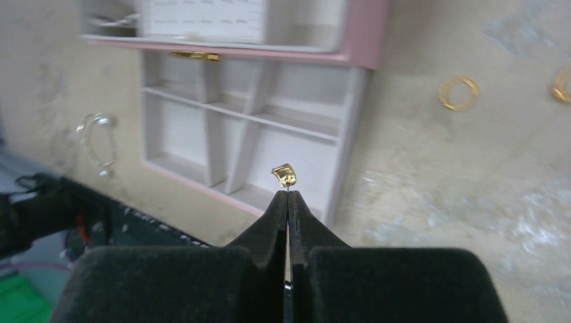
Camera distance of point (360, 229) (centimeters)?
Approx. 25.2 centimeters.
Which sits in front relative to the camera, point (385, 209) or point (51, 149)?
Point (385, 209).
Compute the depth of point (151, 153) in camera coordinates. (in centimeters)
Approx. 32.6 centimeters.
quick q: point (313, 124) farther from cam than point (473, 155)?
Yep.
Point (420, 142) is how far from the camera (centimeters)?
Approx. 21.5 centimeters.
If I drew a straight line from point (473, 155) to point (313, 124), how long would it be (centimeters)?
Approx. 11.7 centimeters.
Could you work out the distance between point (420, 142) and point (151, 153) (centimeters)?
Approx. 27.6 centimeters.
